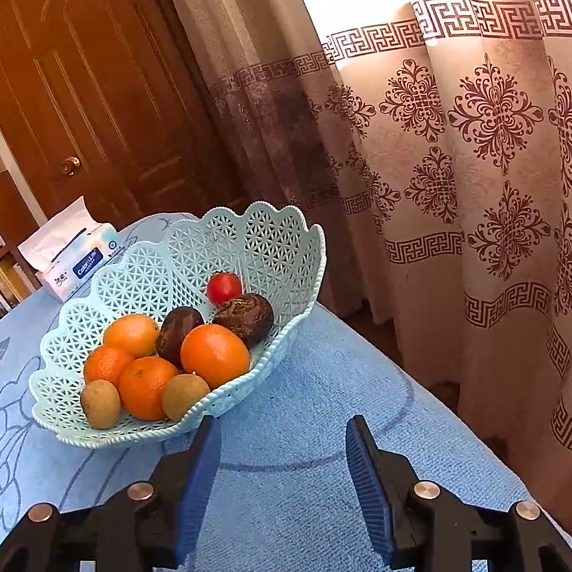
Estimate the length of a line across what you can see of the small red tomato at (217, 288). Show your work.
True size ≈ 2.7 cm
Opposite edges: (206, 295), (238, 278)
Size in the image = √((238 - 206)² + (295 - 278)²) = 36 px
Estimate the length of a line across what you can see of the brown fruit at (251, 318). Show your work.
True size ≈ 3.3 cm
Opposite edges: (226, 301), (269, 330)
Size in the image = √((269 - 226)² + (330 - 301)²) = 52 px
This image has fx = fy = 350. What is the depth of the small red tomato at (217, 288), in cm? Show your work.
Distance from the camera = focal length × true size / size in the image = 350 × 2.7 / 36 = 26.3 cm
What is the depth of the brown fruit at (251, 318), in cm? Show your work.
Distance from the camera = focal length × true size / size in the image = 350 × 3.3 / 52 = 22.2 cm
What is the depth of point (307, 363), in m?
0.197
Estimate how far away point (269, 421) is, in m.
0.178
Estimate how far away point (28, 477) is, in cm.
20.0
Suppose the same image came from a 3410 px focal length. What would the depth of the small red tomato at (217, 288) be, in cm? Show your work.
Distance from the camera = focal length × true size / size in the image = 3410 × 2.7 / 36 = 255.8 cm
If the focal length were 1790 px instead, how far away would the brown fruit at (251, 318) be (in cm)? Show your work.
Distance from the camera = focal length × true size / size in the image = 1790 × 3.3 / 52 = 113.6 cm
